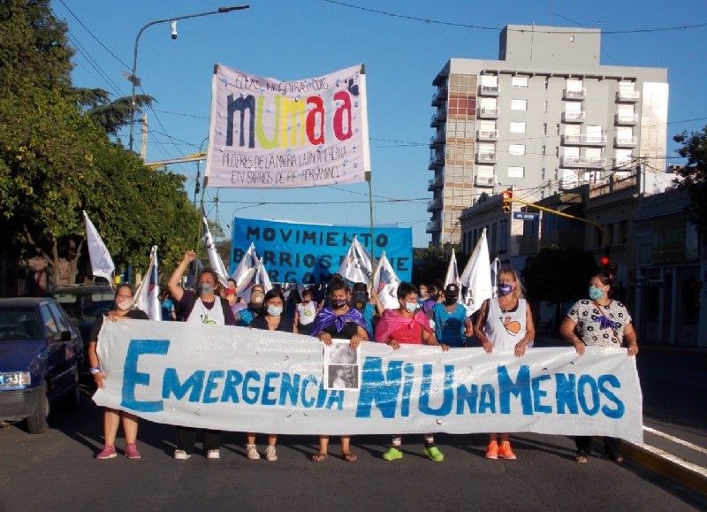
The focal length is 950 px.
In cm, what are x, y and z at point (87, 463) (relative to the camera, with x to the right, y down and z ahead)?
(-239, 186, 850)

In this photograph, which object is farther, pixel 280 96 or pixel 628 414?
pixel 280 96

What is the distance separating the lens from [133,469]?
8.23 m

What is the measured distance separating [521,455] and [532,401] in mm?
600

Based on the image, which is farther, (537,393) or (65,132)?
(65,132)

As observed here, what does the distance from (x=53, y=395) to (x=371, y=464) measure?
4086 millimetres

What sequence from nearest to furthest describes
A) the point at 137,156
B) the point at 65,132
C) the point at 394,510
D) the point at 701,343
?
the point at 394,510 → the point at 65,132 → the point at 137,156 → the point at 701,343

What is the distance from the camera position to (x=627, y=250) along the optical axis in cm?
4925

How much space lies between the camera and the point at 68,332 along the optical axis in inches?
444

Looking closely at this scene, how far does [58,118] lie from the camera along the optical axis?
21.4m

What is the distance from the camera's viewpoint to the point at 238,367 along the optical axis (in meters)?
9.01

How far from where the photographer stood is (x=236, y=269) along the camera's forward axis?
55.3 feet

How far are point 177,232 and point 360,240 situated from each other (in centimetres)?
2027

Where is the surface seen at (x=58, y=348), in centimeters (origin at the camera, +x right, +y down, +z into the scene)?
(-346, 109, 1114)

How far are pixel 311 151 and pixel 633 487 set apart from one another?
5358mm

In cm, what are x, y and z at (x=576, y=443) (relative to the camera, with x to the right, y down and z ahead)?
(213, 179, 906)

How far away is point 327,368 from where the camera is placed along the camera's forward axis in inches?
352

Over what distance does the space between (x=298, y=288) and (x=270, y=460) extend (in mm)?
9015

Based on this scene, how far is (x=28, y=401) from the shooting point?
31.8 feet

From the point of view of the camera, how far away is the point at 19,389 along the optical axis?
9.60m

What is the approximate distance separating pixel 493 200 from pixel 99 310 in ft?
186

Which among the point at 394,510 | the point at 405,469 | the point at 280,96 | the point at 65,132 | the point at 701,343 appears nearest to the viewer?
the point at 394,510

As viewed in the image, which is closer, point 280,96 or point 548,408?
point 548,408
